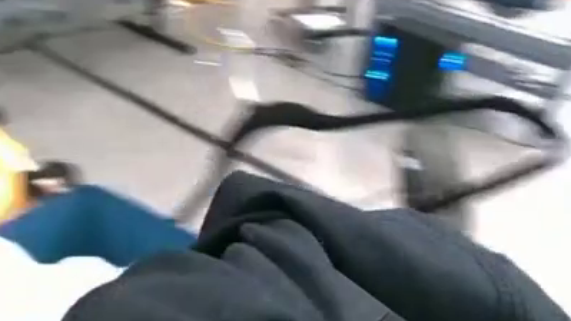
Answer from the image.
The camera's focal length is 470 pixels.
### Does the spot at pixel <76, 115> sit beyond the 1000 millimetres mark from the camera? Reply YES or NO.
YES

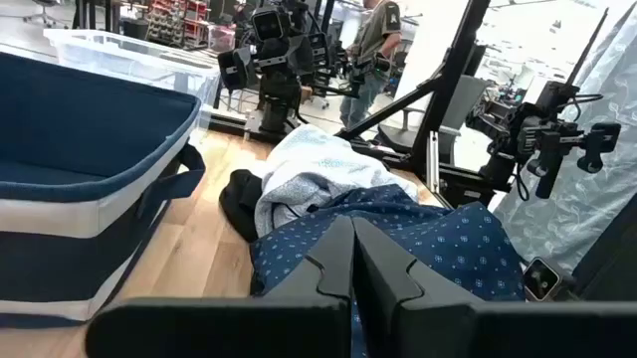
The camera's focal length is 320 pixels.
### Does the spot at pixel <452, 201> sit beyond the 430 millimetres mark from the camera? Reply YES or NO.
YES

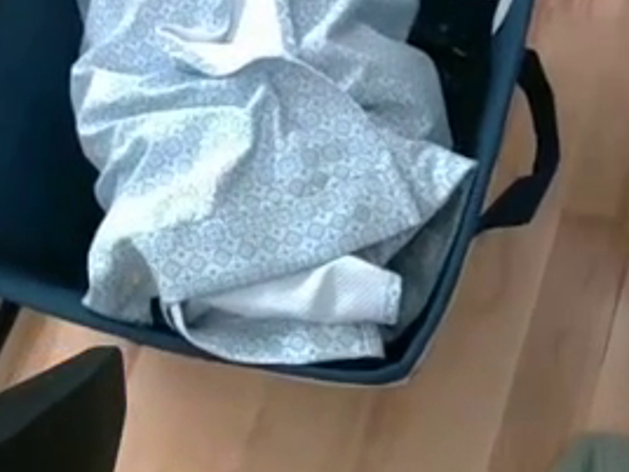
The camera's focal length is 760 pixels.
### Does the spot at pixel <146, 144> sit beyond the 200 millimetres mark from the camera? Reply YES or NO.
YES

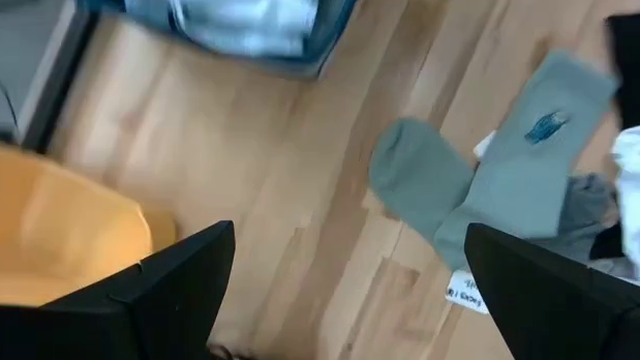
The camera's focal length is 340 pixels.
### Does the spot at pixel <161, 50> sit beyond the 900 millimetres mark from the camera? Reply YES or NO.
NO

